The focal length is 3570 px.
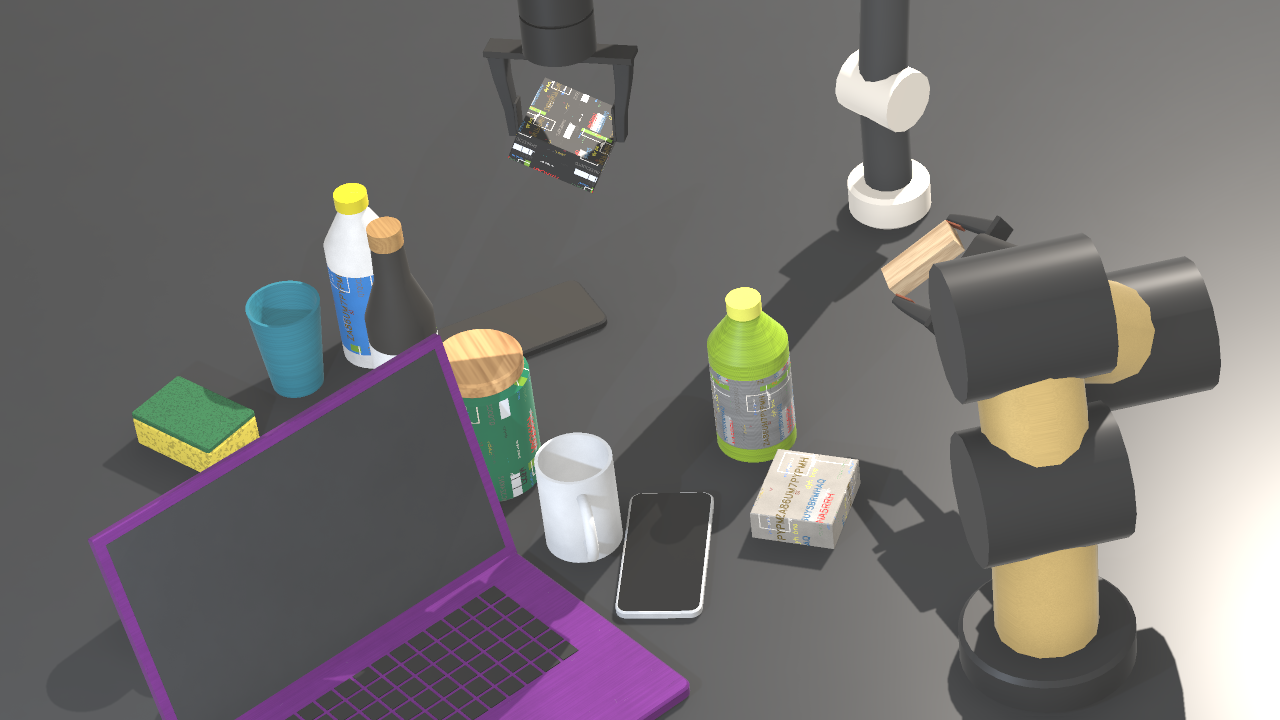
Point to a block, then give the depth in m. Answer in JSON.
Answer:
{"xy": [922, 258], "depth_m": 3.042}

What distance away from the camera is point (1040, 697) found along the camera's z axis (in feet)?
9.218

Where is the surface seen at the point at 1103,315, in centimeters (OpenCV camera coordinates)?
(34.5, -3.3, 265.9)

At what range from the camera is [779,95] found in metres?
3.512

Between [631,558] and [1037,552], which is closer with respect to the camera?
[1037,552]

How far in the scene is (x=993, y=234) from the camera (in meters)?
3.003

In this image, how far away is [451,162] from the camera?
136.95 inches

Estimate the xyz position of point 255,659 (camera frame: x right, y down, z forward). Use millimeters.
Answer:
(-310, 242, 2880)

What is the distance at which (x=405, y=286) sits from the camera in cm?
304.4

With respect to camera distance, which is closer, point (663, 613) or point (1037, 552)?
point (1037, 552)

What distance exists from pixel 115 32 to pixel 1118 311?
1365 mm

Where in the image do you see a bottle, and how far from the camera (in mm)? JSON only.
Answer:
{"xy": [751, 381], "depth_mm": 3034}

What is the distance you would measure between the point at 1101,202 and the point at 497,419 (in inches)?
26.04

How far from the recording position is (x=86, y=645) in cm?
299.4

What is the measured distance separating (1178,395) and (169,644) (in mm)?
826

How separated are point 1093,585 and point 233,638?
0.686 meters

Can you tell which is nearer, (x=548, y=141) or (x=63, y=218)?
(x=548, y=141)

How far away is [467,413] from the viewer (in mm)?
2959

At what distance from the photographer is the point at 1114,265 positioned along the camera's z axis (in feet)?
10.676
